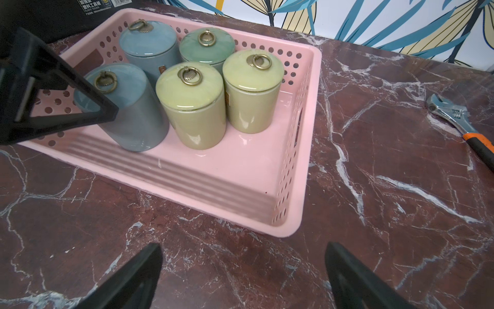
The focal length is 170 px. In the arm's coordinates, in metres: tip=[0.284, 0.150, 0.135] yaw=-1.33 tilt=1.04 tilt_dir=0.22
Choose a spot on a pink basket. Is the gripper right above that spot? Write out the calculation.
Pink basket: at (241, 171)
Where the gripper would land: (239, 262)
Error right in the image ≈ 0.000 m
Error up in the image ≈ 0.105 m
Image right, in the arm's axes = (cos(yaw), sin(yaw)) = (cos(-1.33), sin(-1.33)) = (0.238, -0.971)
Image up, in the arm's axes = (-sin(yaw), cos(yaw)) = (0.971, 0.238)
Move = error right × image right + error up × image up = 0.000 × (0.238, -0.971) + 0.105 × (0.971, 0.238) = (0.102, 0.025) m
Goal = tip + move = (0.284, 0.150) + (0.102, 0.025) = (0.386, 0.175) m
Length of the move = √(0.102² + 0.025²) = 0.105 m
Lined up (within 0.02 m)? 0.105 ≥ 0.02, so no
